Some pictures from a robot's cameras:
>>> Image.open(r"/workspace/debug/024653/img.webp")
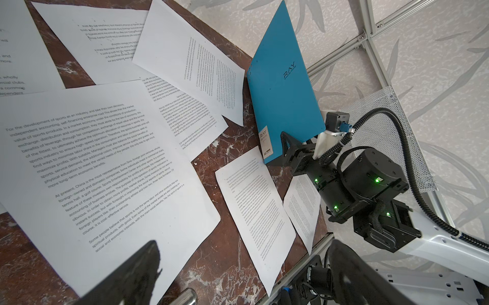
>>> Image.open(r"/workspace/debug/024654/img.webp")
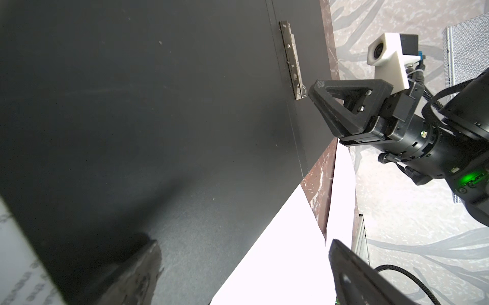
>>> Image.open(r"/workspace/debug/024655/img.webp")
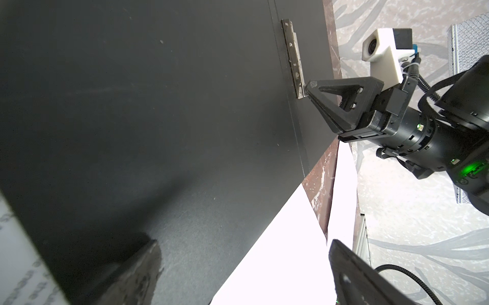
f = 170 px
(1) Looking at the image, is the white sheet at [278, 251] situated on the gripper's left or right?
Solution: Pretty sure it's right.
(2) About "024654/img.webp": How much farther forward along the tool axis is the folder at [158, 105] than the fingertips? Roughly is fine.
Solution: Estimated 4cm.
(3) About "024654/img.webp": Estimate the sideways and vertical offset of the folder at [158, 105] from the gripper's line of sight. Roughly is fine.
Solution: The move is 5cm to the left and 6cm up.
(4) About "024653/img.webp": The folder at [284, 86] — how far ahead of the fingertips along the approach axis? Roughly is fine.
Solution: 37cm from the fingertips.
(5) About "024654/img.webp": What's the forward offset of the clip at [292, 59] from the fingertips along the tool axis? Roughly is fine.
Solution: Looks like 21cm.
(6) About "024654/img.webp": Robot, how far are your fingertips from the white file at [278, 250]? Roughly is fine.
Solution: 12cm.
